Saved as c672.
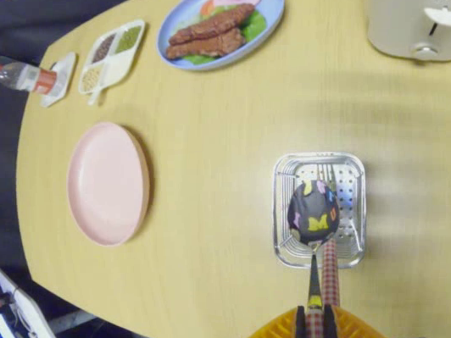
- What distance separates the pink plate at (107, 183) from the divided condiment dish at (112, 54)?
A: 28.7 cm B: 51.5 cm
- A
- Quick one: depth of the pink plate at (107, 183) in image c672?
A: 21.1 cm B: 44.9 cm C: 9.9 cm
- B
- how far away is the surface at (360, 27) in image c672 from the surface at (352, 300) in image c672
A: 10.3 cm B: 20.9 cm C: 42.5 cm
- C
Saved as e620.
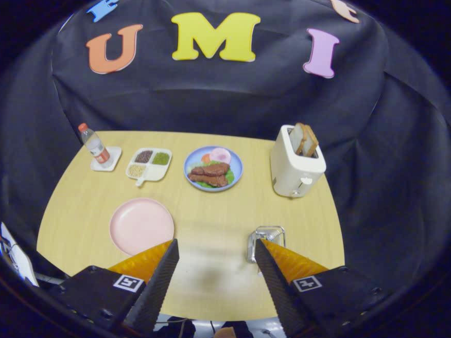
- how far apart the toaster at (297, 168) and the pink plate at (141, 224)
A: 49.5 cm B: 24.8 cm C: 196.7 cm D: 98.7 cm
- A
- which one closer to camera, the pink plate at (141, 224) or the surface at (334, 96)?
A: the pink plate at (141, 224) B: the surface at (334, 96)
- A
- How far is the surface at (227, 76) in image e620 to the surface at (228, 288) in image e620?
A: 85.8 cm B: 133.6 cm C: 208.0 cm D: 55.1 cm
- A
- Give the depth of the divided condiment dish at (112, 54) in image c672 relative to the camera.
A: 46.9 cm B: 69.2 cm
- A
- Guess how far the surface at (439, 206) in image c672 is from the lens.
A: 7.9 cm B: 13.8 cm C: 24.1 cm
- C
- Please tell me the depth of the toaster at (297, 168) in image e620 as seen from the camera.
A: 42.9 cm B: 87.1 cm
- A
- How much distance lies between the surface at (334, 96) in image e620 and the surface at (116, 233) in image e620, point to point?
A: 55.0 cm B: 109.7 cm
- B
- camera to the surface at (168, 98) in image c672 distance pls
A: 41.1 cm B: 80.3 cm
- A
